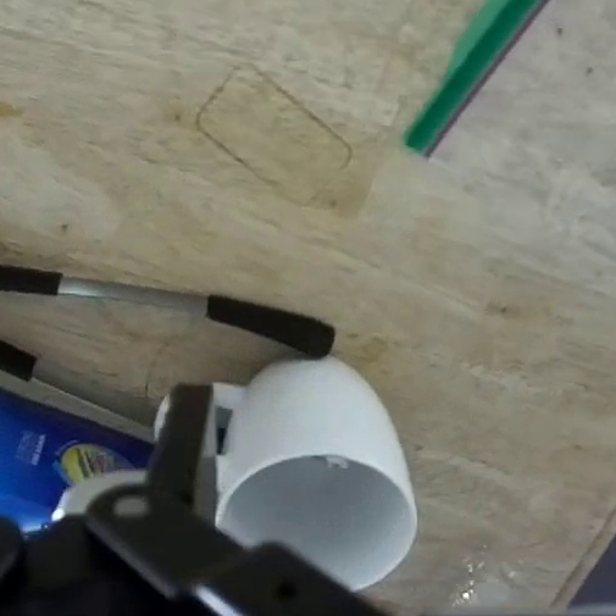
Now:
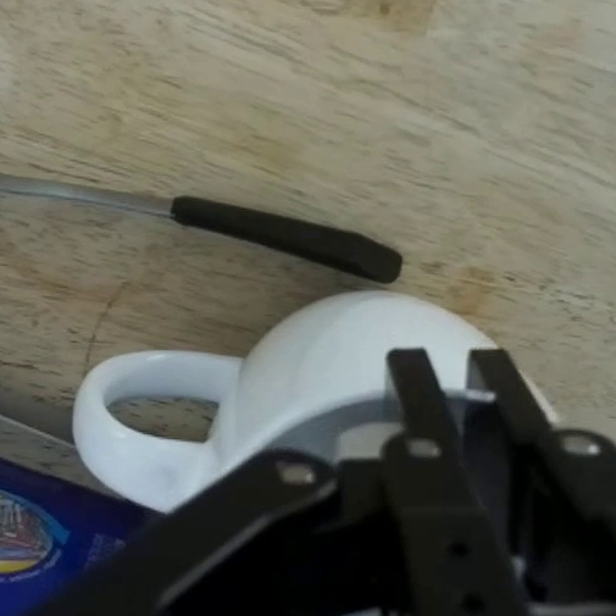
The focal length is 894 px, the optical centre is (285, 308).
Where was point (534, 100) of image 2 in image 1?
[416, 254]
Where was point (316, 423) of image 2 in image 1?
[280, 461]
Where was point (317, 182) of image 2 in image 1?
[289, 289]
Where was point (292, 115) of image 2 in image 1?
[277, 254]
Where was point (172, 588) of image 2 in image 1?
on the gripper
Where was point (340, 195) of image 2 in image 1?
[302, 296]
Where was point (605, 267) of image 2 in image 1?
[451, 341]
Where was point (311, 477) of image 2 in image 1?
on the gripper
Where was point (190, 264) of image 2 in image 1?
[213, 327]
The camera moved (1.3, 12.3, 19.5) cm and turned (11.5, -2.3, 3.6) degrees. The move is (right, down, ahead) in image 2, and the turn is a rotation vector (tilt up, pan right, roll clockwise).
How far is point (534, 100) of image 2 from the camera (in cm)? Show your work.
Match in image 1: (416, 254)
Lens distortion: small
Without the rotation = (416, 254) rotated by (-11.5, 2.3, -3.6) degrees = (456, 425)
Shift in y = 425 − 100 = 325 px
Pixels from centre = 425 − 308 = 117 px
Depth = (focal length × move down − pixels from centre × move ahead) ÷ shift = (894 × 12.3 − 117 × 19.5) ÷ 325 = (10996.2 − 2281.5) ÷ 325 = 8714.7 ÷ 325 = 26.8 cm
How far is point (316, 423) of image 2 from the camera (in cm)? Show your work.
Match in image 1: (280, 461)
Lens distortion: small
Without the rotation = (280, 461) rotated by (-11.5, 2.3, -3.6) degrees = (333, 654)
Shift in y = 654 − 423 = 231 px
Pixels from centre = 654 − 308 = 346 px
Depth = (focal length × move down − pixels from centre × move ahead) ÷ shift = (894 × 12.3 − 346 × 19.5) ÷ 231 = (10996.2 − 6747) ÷ 231 = 4249.2 ÷ 231 = 18.4 cm
